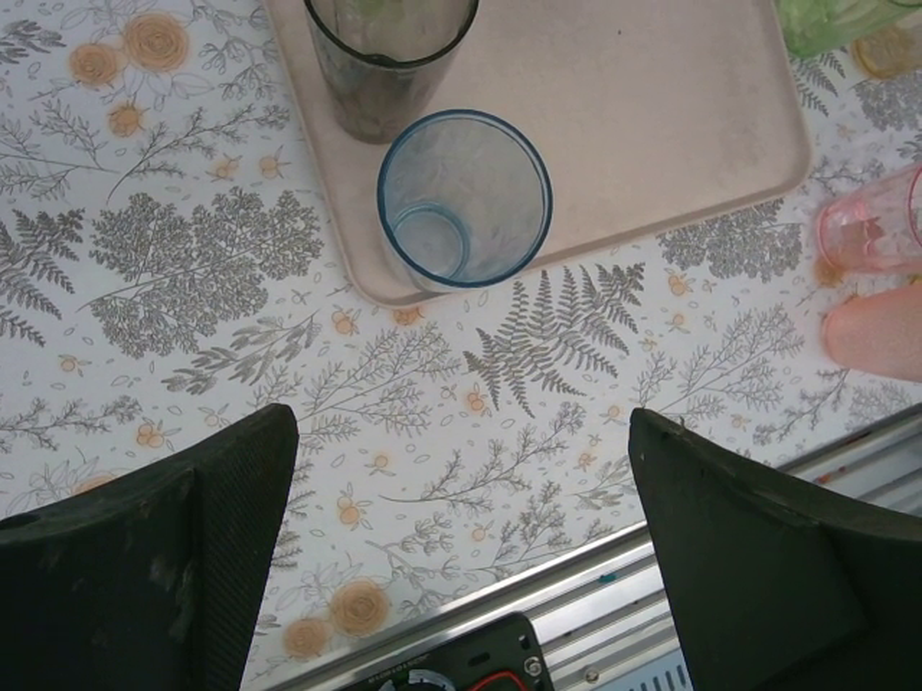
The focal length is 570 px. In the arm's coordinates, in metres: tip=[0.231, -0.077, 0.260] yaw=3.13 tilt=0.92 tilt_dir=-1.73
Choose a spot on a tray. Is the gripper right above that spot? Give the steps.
Tray: pixel (657, 107)
Where the gripper would land: (394, 386)
Error right in the image ≈ 0.200 m
Error up in the image ≈ 0.214 m
Image right, in the arm's axes = (cos(yaw), sin(yaw)) = (cos(3.13), sin(3.13)) = (-1.000, 0.012)
Image up, in the arm's axes = (-sin(yaw), cos(yaw)) = (-0.012, -1.000)
Move = error right × image right + error up × image up = 0.200 × (-1.000, 0.012) + 0.214 × (-0.012, -1.000) = (-0.203, -0.212) m
New position = tip + move = (0.231, -0.077) + (-0.203, -0.212) = (0.028, -0.289) m
Distance to move = √((-0.203)² + (-0.212)²) = 0.294 m
Lined up (within 0.02 m)? 0.294 ≥ 0.02, so no
